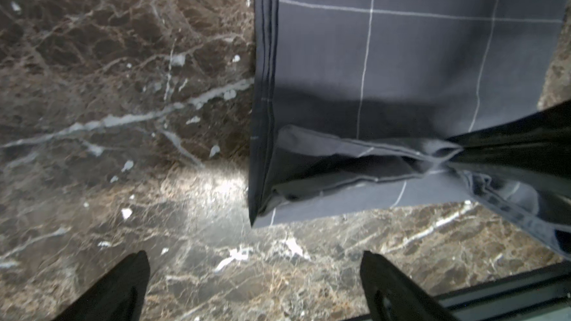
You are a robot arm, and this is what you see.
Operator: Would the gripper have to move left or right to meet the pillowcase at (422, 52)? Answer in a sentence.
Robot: Measured against the claw, the pillowcase at (422, 52) lies right.
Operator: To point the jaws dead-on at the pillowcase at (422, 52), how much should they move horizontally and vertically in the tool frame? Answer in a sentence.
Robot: To center the pillowcase at (422, 52) on the tool axis, the gripper moves 10.9 cm to the right and 7.2 cm up.
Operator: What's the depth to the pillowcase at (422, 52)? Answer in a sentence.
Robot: The camera sees the pillowcase at (422, 52) at a depth of 14.5 cm.
